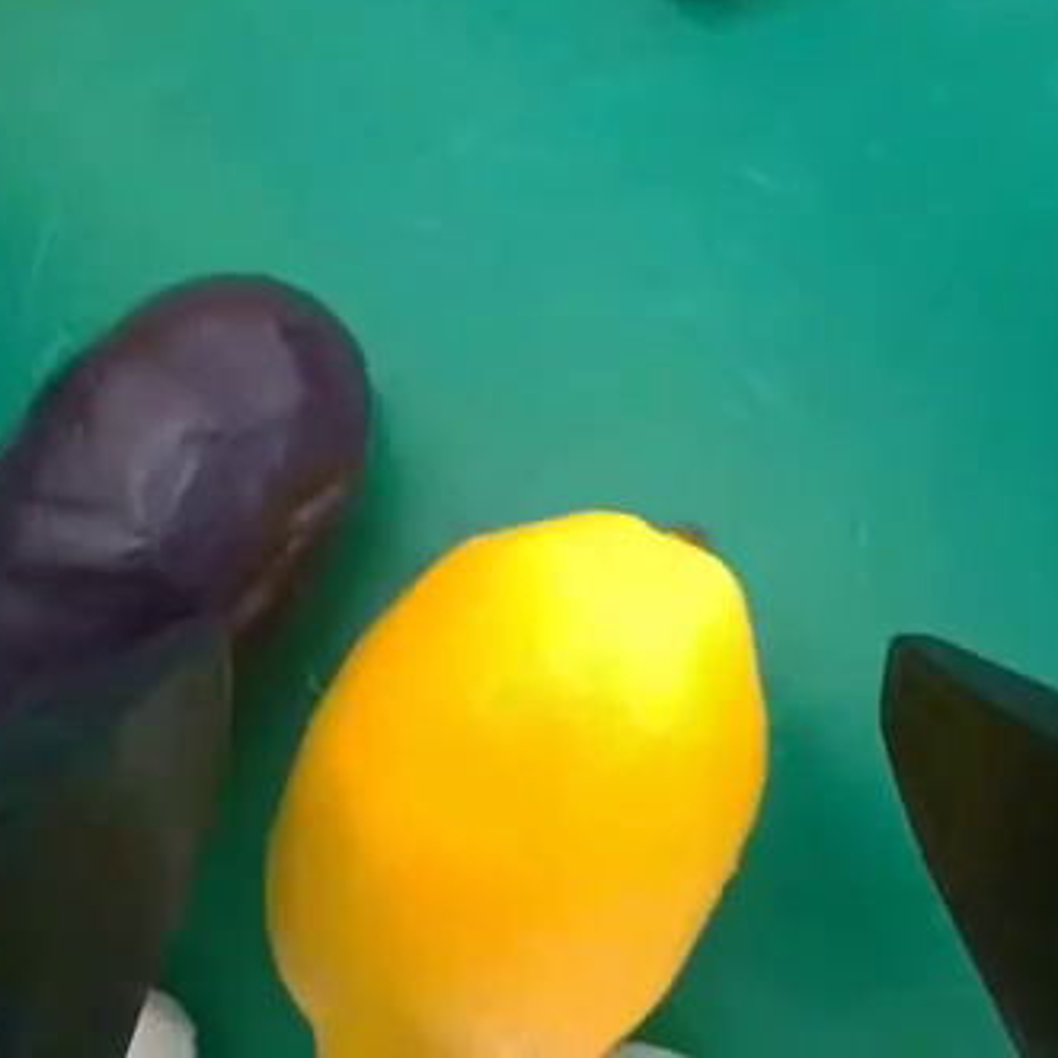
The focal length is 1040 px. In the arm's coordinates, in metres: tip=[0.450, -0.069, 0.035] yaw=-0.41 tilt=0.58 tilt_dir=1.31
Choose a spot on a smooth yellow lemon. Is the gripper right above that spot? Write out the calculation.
Smooth yellow lemon: pixel (516, 771)
Going straight down, the gripper lands at: (574, 662)
Offset right in the image: about -0.005 m
Offset up in the image: about -0.011 m
Image right, in the arm's axes = (cos(yaw), sin(yaw)) = (cos(-0.41), sin(-0.41)) = (0.917, -0.399)
Image up, in the arm's axes = (-sin(yaw), cos(yaw)) = (0.399, 0.917)
Move = offset right * image right + offset up * image up = -0.005 * (0.917, -0.399) + (-0.011) * (0.399, 0.917) = (-0.009, -0.008) m
New position = tip + move = (0.450, -0.069) + (-0.009, -0.008) = (0.441, -0.077) m
Distance to move = sqrt((-0.009)^2 + (-0.008)^2) = 0.012 m
Lined up (within 0.02 m)? 0.012 < 0.02, so yes
